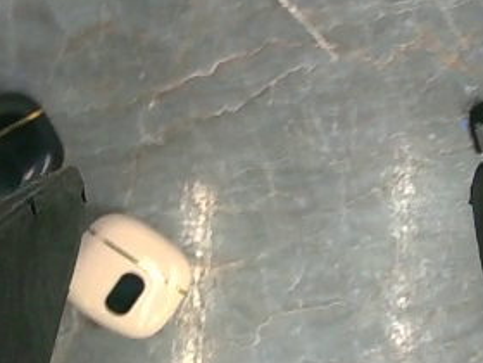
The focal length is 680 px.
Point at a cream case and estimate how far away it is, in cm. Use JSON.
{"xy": [130, 280], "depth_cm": 28.7}
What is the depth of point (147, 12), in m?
0.320
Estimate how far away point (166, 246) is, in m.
0.299
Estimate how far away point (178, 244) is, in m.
0.322
